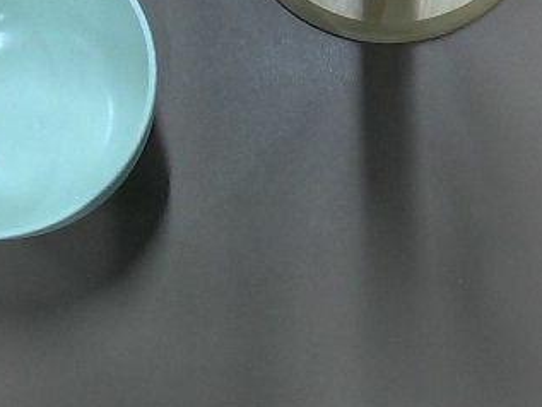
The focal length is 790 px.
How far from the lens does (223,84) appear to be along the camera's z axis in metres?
0.388

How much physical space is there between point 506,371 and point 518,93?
0.131m

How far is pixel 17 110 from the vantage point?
382mm

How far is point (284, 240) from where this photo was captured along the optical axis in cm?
36.7

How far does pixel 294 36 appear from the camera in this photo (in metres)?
0.392

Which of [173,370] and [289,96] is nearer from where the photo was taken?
[173,370]

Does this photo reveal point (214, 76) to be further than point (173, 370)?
Yes

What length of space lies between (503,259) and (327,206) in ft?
0.276

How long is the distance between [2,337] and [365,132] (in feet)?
0.637

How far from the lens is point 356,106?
1.250 feet

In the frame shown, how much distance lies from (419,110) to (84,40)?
6.29 inches

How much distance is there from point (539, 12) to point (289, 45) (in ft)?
0.396

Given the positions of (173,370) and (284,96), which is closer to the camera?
(173,370)

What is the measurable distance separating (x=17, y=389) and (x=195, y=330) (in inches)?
3.36

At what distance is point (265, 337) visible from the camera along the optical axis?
14.01 inches

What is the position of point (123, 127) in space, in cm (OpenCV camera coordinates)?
(-6.7, -3.4, 36.5)

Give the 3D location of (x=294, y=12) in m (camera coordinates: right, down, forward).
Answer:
(0.012, -0.092, 0.392)

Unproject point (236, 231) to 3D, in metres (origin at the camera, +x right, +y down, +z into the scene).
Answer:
(-0.016, 0.013, 0.369)

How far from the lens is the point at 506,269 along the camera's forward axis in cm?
35.8

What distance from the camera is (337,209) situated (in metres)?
0.369

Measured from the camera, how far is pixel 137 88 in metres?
0.349
